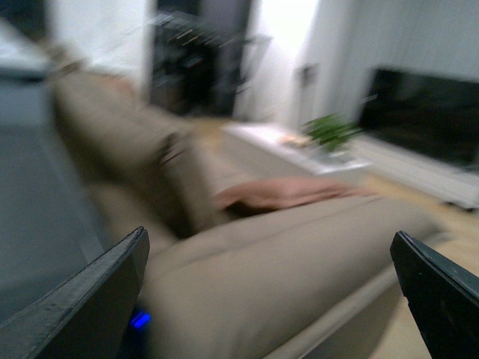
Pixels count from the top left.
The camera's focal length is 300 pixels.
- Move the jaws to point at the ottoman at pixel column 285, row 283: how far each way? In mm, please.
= right by 60, down by 288
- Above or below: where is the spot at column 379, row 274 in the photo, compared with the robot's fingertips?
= below
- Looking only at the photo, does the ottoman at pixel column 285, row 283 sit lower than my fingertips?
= yes
